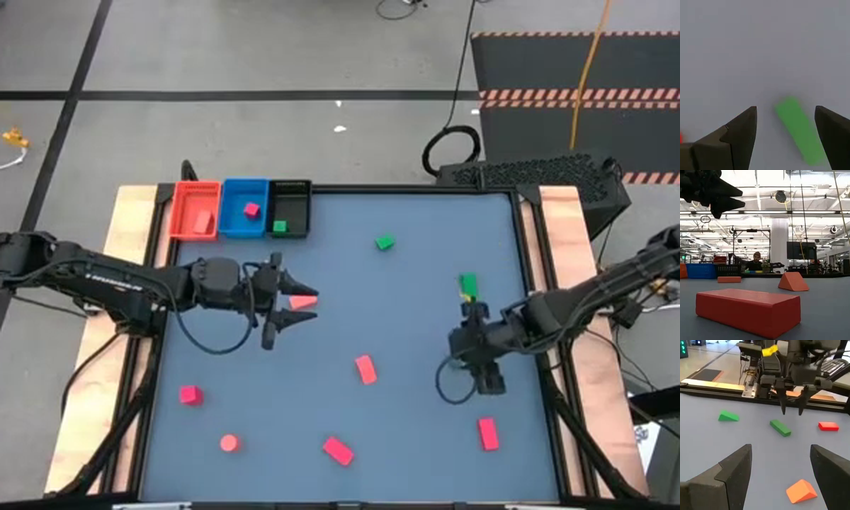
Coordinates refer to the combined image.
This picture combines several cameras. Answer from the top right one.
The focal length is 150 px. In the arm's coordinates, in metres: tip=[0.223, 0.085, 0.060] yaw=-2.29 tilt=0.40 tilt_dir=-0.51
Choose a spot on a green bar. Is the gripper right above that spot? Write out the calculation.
Green bar: at (799, 131)
Going straight down, the gripper lands at: (785, 104)
Gap right in the picture ~ 0.015 m
Gap up in the picture ~ -0.028 m
Picture right, in the arm's axes = (cos(yaw), sin(yaw)) = (cos(-2.29), sin(-2.29)) = (-0.659, -0.752)
Picture up, in the arm's axes = (-sin(yaw), cos(yaw)) = (0.752, -0.659)
Move = gap right * picture right + gap up * picture up = 0.015 * (-0.659, -0.752) + (-0.028) * (0.752, -0.659) = (-0.031, 0.007) m
Target = tip + move = (0.223, 0.085) + (-0.031, 0.007) = (0.192, 0.092) m
Distance to move = sqrt((-0.031)**2 + 0.007**2) = 0.032 m
Lined up (within 0.02 m)? 0.032 >= 0.02, so no
